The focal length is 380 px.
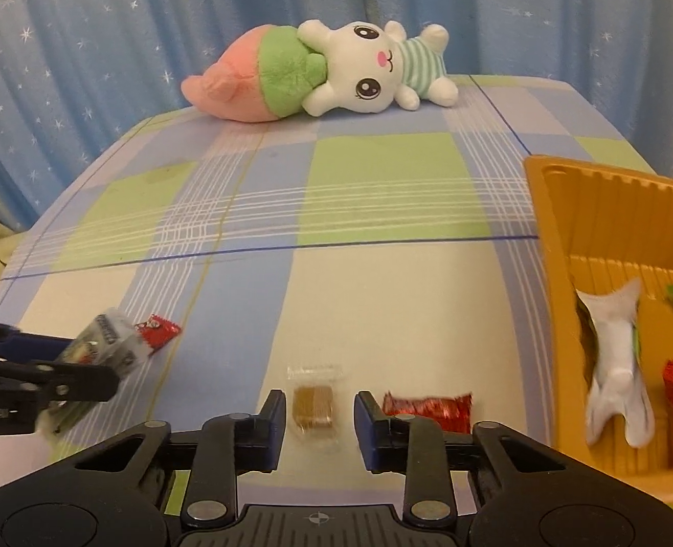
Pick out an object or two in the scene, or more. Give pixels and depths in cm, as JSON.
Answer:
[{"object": "tray", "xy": [554, 261], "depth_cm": 15.6}, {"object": "curtain", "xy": [63, 57], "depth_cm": 58.5}, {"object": "plush", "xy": [319, 77], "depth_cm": 41.7}]

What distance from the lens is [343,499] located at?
15.7cm

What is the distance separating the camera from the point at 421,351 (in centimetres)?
20.9

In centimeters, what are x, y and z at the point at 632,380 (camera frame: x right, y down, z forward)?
(14.8, 4.8, 14.2)

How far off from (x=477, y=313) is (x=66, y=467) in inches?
8.49

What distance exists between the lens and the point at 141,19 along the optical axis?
21.36 inches

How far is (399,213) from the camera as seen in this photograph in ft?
0.970

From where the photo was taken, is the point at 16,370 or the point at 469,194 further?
the point at 469,194

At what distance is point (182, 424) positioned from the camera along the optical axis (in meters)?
0.197

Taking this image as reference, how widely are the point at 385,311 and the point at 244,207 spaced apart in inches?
6.94

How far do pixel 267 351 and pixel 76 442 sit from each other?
0.490 feet

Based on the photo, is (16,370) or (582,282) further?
(582,282)

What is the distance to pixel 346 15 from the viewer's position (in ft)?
1.692

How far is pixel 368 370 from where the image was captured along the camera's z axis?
0.206 meters

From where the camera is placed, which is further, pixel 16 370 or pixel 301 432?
pixel 301 432

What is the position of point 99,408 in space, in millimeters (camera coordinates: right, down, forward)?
(-161, 89, 212)

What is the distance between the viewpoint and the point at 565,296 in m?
0.141

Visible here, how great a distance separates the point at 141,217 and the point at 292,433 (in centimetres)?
29.7
